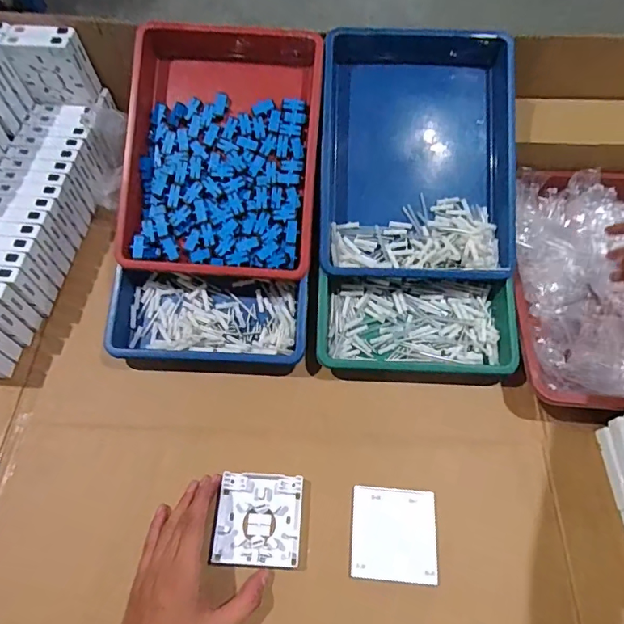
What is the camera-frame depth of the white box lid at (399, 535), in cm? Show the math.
Edges: (394, 488), (394, 582)
Actual size across the view ≈ 9.8 cm
Size in pixels = 582 - 488 = 94 px
Focal length ≈ 450 px
Depth = focal length · actual size / size in pixels = 450 · 9.8 / 94 = 46.9 cm
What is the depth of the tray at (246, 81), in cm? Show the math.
Edges: (215, 25), (215, 275)
Actual size across the view ≈ 32.1 cm
Size in pixels = 275 - 25 = 250 px
Depth = focal length · actual size / size in pixels = 450 · 32.1 / 250 = 57.8 cm
